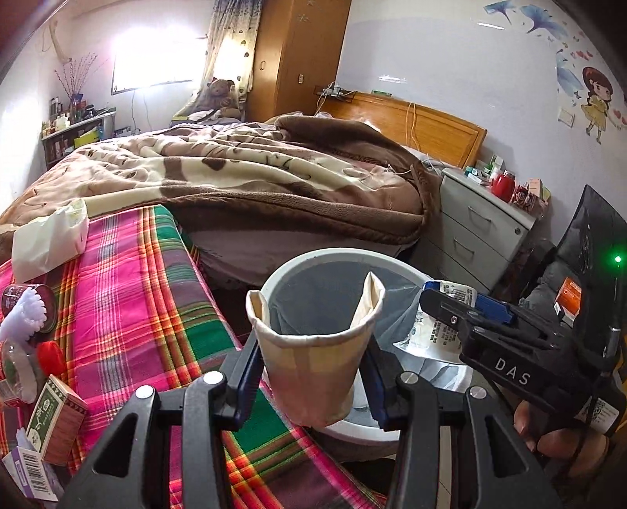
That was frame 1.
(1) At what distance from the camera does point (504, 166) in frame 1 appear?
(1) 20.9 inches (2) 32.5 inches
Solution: (2)
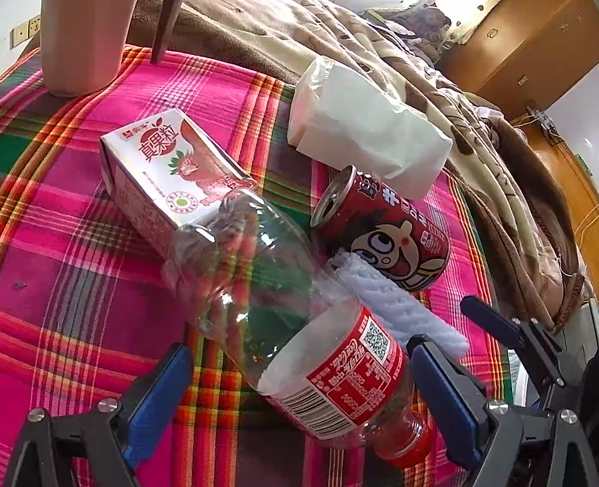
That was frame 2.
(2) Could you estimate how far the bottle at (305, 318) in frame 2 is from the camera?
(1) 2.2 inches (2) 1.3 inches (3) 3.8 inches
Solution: (3)
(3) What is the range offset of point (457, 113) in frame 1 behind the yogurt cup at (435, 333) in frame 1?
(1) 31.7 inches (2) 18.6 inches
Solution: (1)
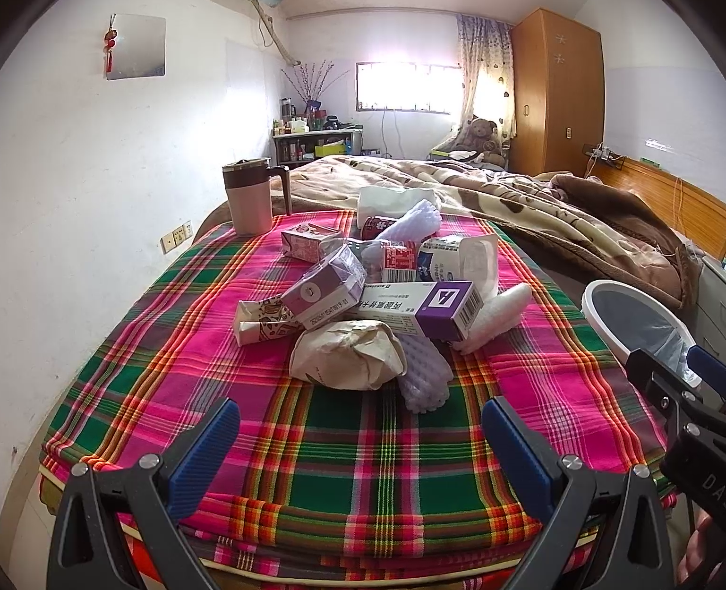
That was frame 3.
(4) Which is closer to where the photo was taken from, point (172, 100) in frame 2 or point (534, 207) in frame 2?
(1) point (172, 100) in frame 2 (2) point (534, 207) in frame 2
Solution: (1)
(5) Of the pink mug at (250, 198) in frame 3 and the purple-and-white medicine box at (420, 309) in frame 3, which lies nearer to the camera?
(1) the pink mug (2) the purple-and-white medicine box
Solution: (2)
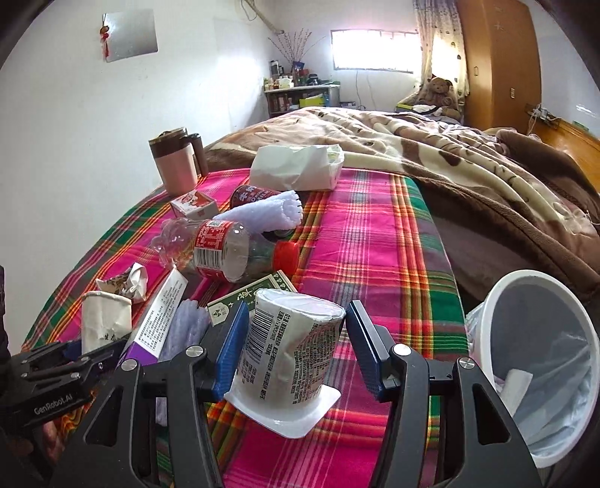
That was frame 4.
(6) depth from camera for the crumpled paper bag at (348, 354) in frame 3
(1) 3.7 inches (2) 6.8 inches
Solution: (2)
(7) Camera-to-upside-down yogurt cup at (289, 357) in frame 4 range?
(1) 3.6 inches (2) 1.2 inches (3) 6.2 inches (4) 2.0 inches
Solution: (1)
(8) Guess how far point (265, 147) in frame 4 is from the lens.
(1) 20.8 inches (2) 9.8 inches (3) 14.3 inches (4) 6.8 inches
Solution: (3)
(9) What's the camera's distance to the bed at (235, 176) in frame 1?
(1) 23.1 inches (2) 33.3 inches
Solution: (1)
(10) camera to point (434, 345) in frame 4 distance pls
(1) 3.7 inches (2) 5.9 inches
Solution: (2)
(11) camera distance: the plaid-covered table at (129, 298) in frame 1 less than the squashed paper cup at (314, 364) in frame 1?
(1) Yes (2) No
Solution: (2)
